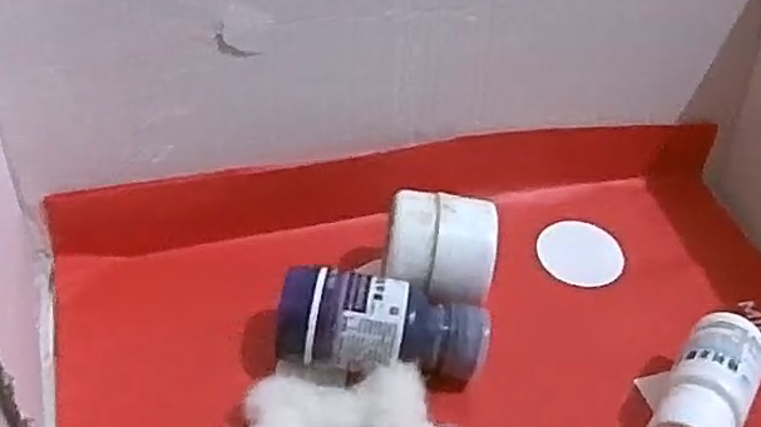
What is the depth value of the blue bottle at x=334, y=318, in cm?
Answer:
20.4 cm
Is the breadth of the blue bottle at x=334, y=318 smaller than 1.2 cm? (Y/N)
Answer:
N
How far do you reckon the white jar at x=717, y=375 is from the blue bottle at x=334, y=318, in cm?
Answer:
10.8 cm
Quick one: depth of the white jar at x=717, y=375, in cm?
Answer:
18.9 cm
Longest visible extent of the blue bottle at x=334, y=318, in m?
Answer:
0.058 m
